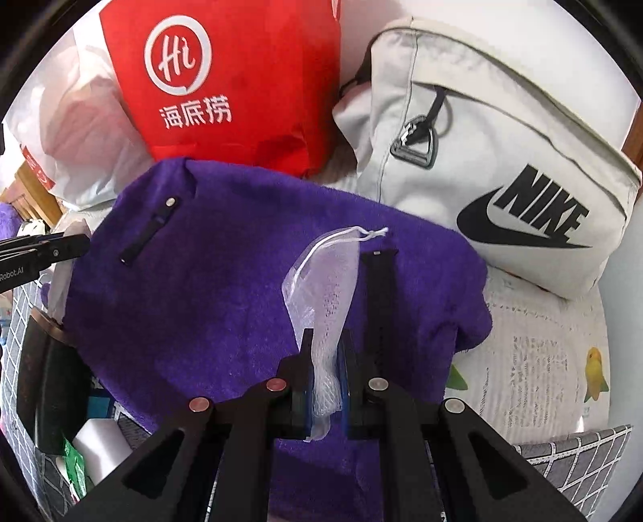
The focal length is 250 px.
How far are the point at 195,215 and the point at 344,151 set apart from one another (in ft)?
0.59

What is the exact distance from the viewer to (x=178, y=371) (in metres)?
0.14

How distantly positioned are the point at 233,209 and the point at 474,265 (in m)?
0.21

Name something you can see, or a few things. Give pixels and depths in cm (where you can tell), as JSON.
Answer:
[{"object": "grey Nike bag", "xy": [502, 160], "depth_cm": 12.5}, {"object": "white mesh drawstring pouch", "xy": [326, 281]}]

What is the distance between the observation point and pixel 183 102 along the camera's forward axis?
0.530 feet

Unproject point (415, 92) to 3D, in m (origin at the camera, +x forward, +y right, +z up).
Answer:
(0.137, 0.065, 0.133)

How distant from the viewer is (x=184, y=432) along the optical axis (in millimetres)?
49

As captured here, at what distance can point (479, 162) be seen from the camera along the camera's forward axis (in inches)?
5.25

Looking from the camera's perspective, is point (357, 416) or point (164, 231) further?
point (164, 231)

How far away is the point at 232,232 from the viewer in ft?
0.67

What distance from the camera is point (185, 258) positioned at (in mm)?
192

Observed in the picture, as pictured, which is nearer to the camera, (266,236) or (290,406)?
(290,406)

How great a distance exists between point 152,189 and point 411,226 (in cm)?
27.2

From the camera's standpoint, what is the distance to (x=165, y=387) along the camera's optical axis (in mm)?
135

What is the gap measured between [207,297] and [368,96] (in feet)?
0.69

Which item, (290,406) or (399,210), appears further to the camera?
(399,210)

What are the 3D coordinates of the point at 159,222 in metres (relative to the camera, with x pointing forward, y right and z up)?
(0.214, -0.177, 0.054)

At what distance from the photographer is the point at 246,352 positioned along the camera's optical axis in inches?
6.06
